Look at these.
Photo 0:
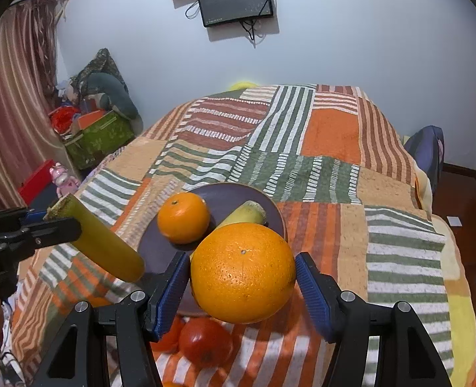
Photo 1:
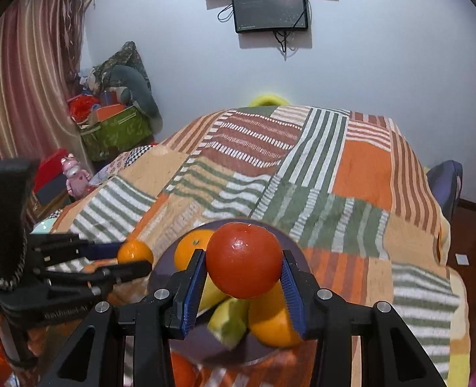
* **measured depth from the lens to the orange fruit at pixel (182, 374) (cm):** 11.6
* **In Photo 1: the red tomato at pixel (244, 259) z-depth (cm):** 9.8
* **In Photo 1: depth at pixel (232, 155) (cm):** 40.4
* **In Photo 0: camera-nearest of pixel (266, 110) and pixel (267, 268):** pixel (267, 268)
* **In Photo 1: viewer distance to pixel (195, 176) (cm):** 37.2
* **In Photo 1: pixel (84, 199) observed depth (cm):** 33.4
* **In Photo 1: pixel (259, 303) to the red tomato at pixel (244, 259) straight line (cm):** 8.2
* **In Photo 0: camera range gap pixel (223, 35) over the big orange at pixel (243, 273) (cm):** 84.6
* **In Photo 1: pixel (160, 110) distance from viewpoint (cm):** 144.2
